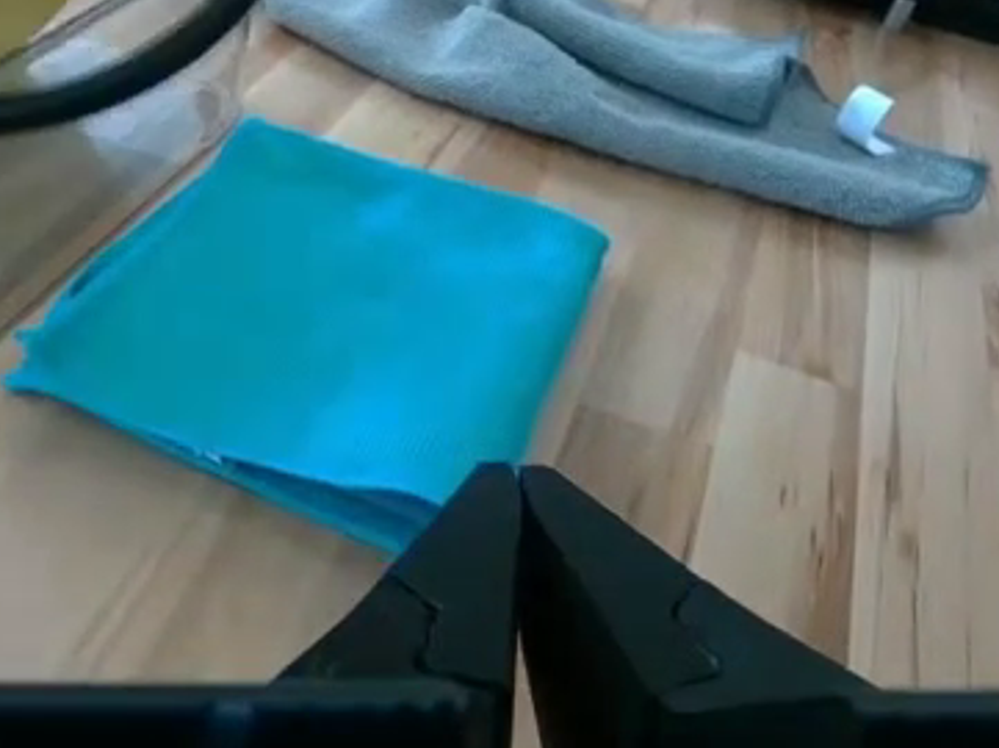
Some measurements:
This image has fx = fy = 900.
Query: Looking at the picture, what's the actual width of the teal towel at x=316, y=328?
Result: roughly 13.9cm
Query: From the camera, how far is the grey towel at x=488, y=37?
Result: roughly 39.8cm
